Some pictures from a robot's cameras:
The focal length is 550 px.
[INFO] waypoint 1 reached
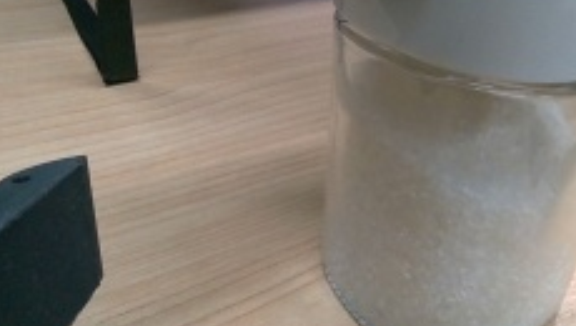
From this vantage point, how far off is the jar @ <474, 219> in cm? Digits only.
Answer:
12.9
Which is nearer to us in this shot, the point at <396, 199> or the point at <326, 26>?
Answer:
point at <396, 199>
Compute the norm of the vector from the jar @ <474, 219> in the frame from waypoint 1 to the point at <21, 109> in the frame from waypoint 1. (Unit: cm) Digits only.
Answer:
22.0
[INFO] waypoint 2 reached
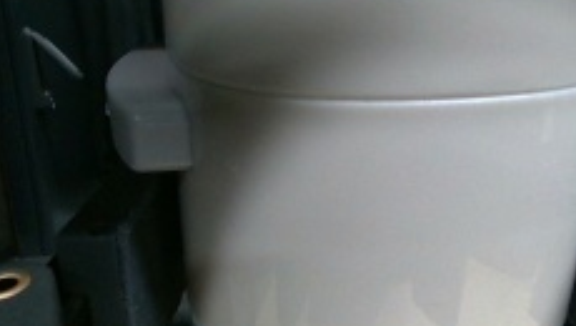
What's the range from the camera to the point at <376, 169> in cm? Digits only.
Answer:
6.0
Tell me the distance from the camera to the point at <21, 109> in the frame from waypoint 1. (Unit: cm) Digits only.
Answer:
26.2
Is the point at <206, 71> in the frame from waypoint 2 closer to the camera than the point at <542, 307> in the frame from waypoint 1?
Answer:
Yes.
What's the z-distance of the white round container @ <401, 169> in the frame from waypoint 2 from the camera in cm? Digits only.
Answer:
6.0
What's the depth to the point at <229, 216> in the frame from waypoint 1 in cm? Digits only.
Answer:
20.8
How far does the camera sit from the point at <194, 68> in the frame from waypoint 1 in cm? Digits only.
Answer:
30.4
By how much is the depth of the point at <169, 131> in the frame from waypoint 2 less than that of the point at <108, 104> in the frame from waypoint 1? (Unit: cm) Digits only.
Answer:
20.0
